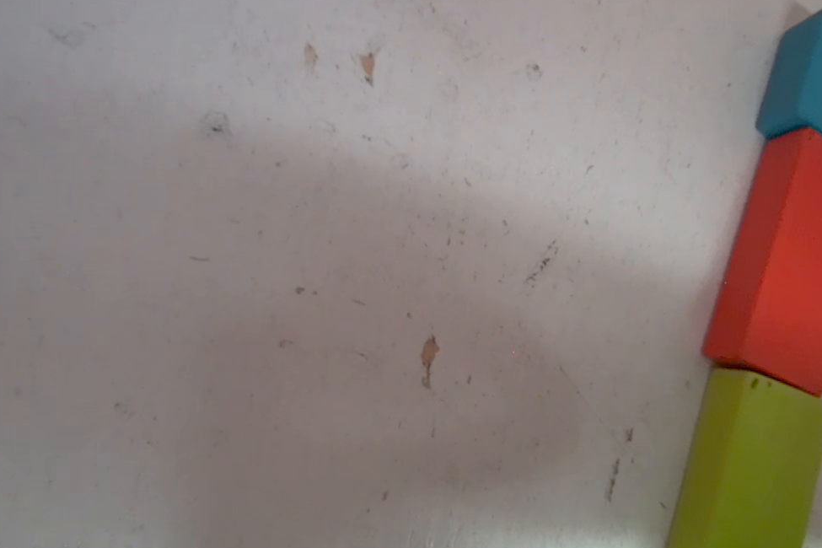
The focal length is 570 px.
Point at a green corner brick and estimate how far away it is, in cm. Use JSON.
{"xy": [744, 508], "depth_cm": 13.8}
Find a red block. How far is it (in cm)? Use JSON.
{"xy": [811, 206], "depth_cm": 14.5}
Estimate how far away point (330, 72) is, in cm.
12.1
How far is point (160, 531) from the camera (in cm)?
11.2
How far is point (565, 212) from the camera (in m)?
0.138
